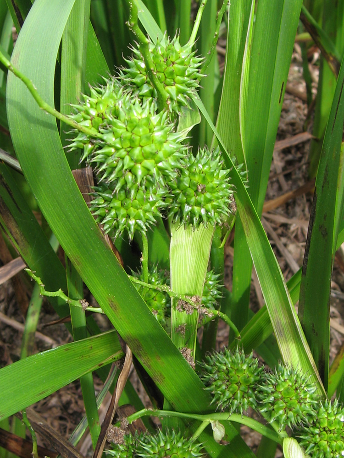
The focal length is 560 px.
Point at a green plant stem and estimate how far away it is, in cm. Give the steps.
Location: (213, 418)
Edges: (130, 415), (285, 433)
Apparent size = √((285 − 130)² + (433 − 415)²) = 156 px
True size ≈ 6.0 cm
Distance = focal length × true size / apparent size = 560 × 6.0 / 156 = 21.5 cm
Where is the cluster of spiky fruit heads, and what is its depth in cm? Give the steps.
Location: (150, 147)
Edges: (133, 48), (159, 216)
Apparent size = √((159 − 133)² + (216 − 48)²) = 170 px
True size ≈ 5.8 cm
Distance = focal length × true size / apparent size = 560 × 5.8 / 170 = 19.1 cm
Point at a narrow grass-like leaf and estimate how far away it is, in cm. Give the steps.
Location: (270, 278)
Edges: (199, 100), (319, 393)
Apparent size = √((319 − 199)² + (393 − 100)²) = 317 px
True size ≈ 12.8 cm
Distance = focal length × true size / apparent size = 560 × 12.8 / 317 = 22.6 cm
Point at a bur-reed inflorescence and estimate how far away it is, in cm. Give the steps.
Location: (166, 71)
Edges: (121, 70), (200, 72)
Apparent size = √((200 − 121)² + (72 − 70)²) = 79 px
True size ≈ 2.8 cm
Distance = focal length × true size / apparent size = 560 × 2.8 / 79 = 19.8 cm
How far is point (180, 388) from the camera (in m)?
0.224
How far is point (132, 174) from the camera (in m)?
0.182
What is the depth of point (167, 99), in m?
0.200
